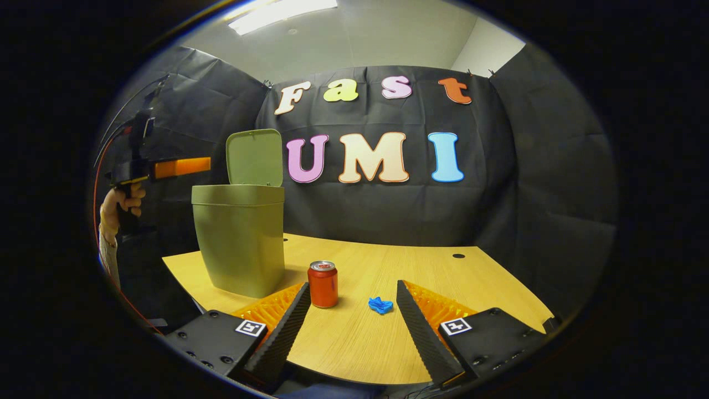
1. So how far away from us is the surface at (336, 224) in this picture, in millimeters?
996
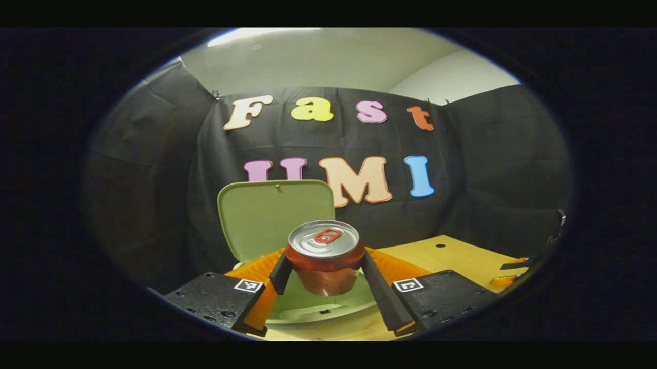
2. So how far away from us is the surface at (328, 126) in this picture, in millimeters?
875
